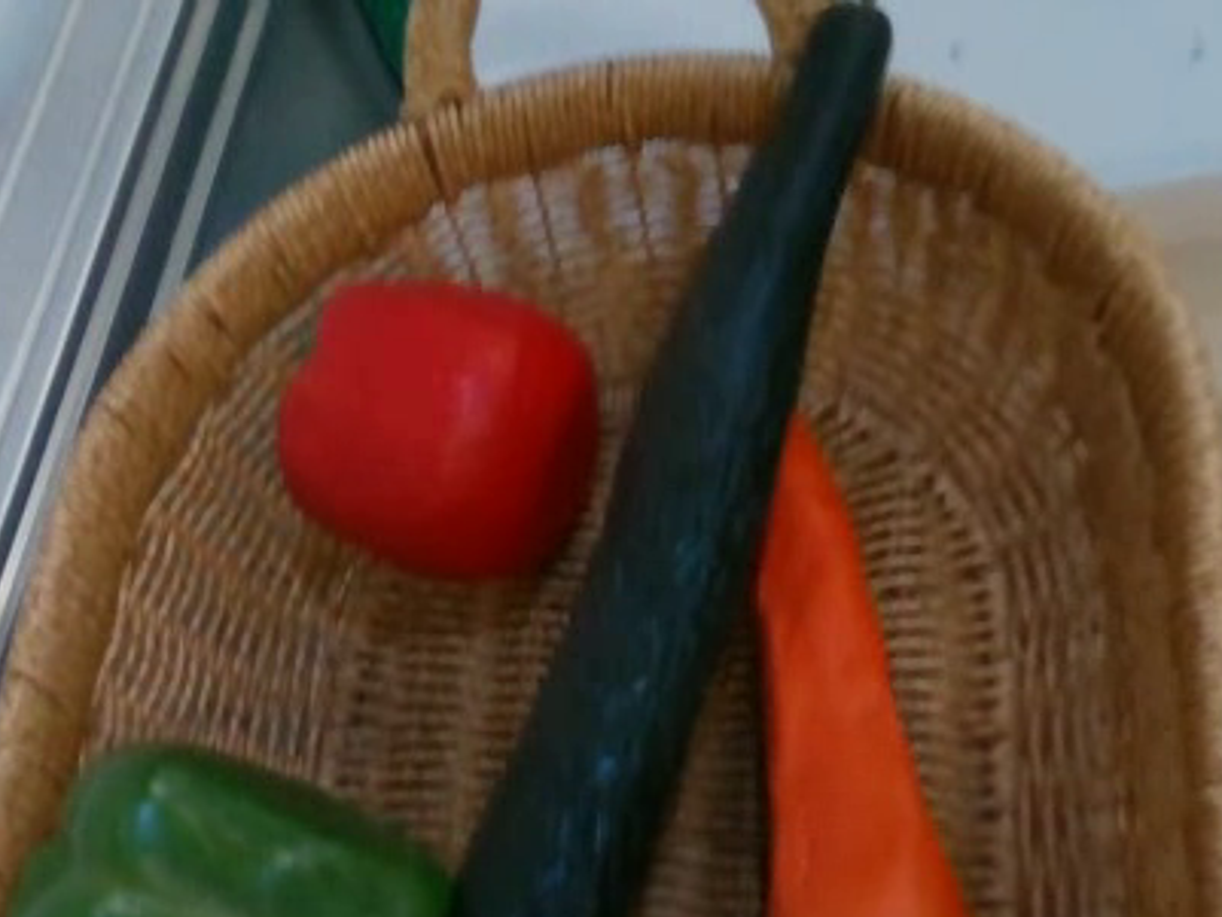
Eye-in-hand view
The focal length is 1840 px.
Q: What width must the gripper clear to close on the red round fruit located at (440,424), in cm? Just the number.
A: 7.6
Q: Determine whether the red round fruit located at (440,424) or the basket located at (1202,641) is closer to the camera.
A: basket
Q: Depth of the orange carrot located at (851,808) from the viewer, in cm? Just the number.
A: 38.3
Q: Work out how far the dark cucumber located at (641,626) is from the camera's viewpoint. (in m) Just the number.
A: 0.395
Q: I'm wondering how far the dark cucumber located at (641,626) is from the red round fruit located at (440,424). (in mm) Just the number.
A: 69
